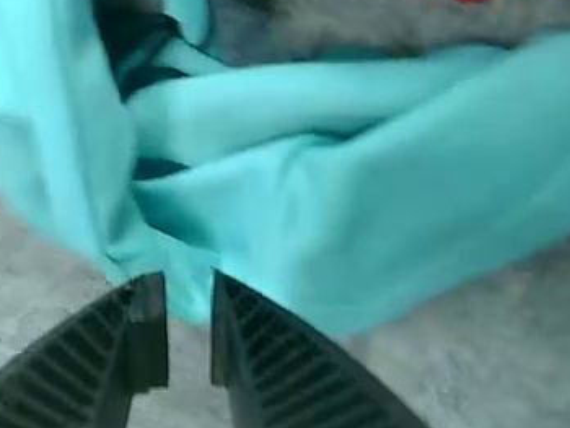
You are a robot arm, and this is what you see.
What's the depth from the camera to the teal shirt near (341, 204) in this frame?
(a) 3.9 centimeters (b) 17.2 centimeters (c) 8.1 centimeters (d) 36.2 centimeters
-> b
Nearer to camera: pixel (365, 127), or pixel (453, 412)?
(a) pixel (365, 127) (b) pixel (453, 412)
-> a
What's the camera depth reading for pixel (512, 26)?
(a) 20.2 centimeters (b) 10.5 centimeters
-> a
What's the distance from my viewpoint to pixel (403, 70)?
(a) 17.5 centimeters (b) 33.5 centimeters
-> a
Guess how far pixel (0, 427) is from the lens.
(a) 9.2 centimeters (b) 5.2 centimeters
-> a
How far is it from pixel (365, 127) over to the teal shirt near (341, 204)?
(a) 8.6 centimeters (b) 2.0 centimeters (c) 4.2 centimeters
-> b
